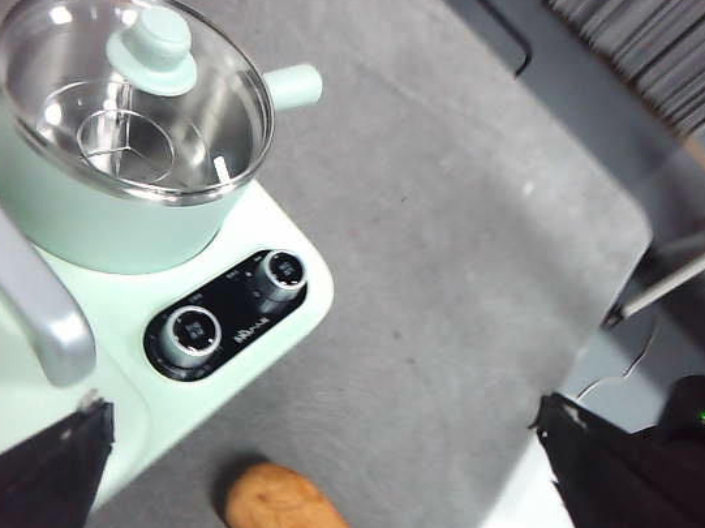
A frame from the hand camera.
If I draw an arrow from the lid to the gripper, does it point right or left? Answer: right
Which side edge of the frame is the lid farthest from: left or right? Answer: right
